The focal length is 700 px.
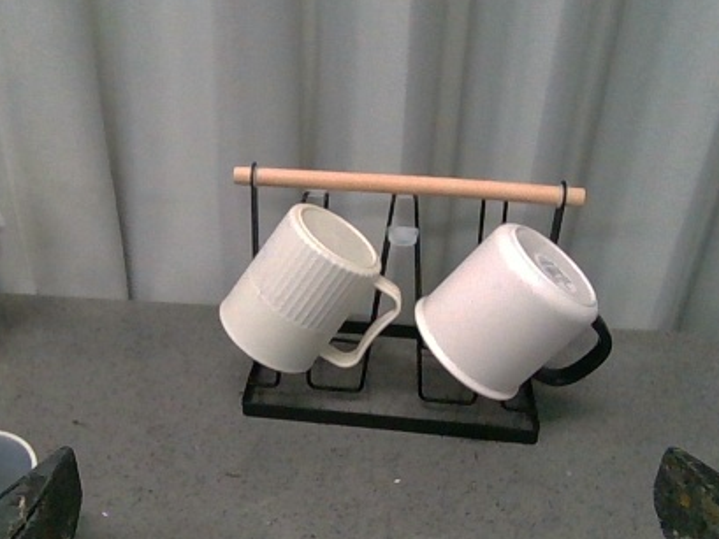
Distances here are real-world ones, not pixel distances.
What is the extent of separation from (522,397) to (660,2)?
331 mm

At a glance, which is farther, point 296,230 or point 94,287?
point 94,287

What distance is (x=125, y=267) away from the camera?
2.261 ft

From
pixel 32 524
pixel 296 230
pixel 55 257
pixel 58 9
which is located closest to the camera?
pixel 32 524

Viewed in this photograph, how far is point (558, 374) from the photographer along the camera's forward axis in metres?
0.514

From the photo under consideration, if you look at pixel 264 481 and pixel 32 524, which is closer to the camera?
pixel 32 524

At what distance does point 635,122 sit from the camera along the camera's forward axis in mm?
626

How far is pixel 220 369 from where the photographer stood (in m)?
0.591

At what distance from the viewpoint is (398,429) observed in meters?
0.533

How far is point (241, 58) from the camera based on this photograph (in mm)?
571

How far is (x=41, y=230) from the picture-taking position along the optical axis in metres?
0.648

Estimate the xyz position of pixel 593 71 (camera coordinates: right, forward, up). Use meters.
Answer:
(0.195, 0.615, 0.166)

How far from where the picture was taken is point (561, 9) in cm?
55.7

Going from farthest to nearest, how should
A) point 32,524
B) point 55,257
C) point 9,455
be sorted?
1. point 55,257
2. point 9,455
3. point 32,524

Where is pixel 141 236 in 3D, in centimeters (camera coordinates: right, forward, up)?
(-21.3, 67.1, 3.3)

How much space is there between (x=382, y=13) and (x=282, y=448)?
0.344 metres

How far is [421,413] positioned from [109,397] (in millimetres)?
250

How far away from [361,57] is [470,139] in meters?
0.129

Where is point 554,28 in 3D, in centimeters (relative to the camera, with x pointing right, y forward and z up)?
(14.9, 56.5, 18.5)

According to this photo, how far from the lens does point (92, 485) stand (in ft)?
1.515

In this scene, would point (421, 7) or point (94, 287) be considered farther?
point (94, 287)

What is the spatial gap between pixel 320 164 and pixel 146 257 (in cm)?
19.8

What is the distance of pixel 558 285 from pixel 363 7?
0.273 metres
